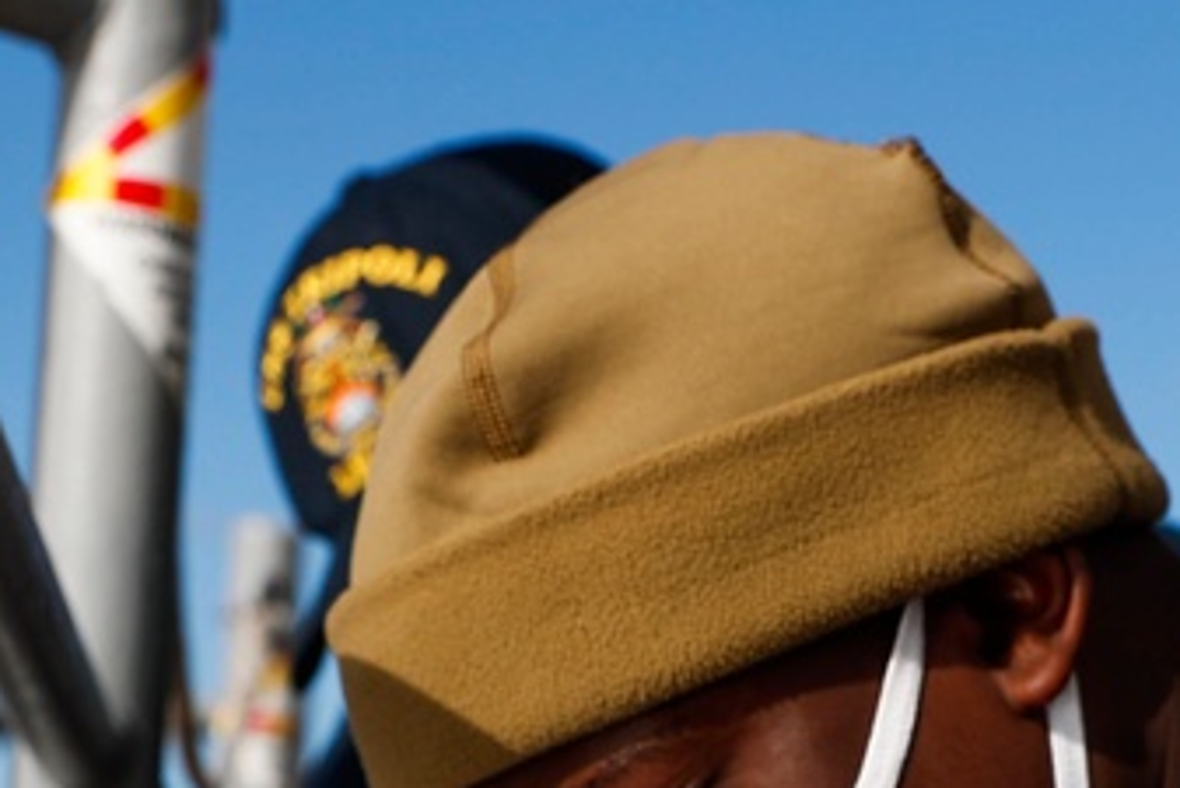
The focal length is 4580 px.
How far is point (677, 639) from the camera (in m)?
1.265
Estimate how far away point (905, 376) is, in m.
1.280
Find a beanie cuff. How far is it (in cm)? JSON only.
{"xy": [730, 558], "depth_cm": 126.3}
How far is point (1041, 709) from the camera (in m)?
1.307
